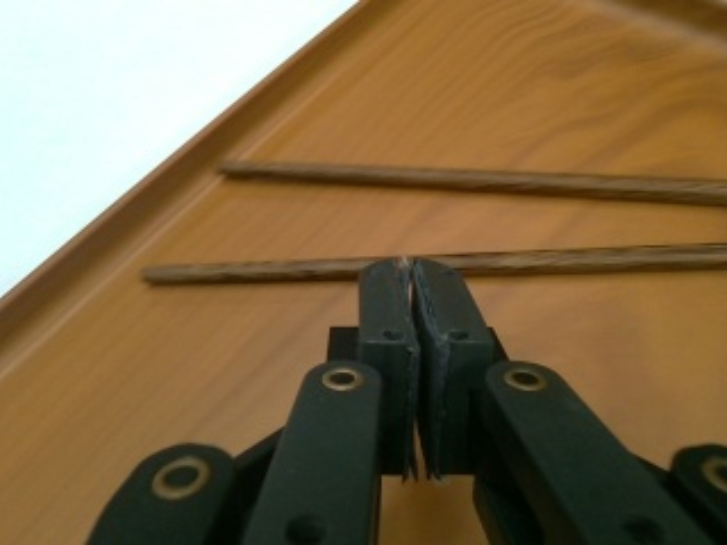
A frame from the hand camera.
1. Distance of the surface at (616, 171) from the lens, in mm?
roughly 154 mm
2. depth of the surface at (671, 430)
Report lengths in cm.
roughly 11.7 cm
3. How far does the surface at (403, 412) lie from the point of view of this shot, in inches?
roughly 2.8 in
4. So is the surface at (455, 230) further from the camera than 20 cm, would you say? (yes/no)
no
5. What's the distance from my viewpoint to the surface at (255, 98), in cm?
roughly 16.6 cm
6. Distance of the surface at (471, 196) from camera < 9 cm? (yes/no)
no
